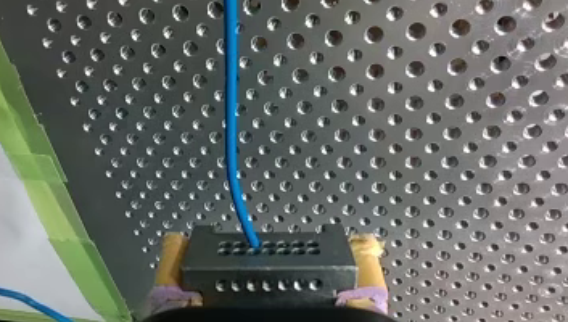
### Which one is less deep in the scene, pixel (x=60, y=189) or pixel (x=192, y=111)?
Pixel (x=192, y=111), I think.

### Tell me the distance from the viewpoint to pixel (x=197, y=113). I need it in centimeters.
That's 29.7 cm.

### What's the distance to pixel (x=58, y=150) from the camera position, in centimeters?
Roughly 34.0 cm.

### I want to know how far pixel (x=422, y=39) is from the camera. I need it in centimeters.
The depth is 24.4 cm.

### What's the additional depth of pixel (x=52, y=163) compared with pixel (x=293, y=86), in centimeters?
Just about 7.6 cm.

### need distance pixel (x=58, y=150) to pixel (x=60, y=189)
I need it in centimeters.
Best guess: 4.0 cm.

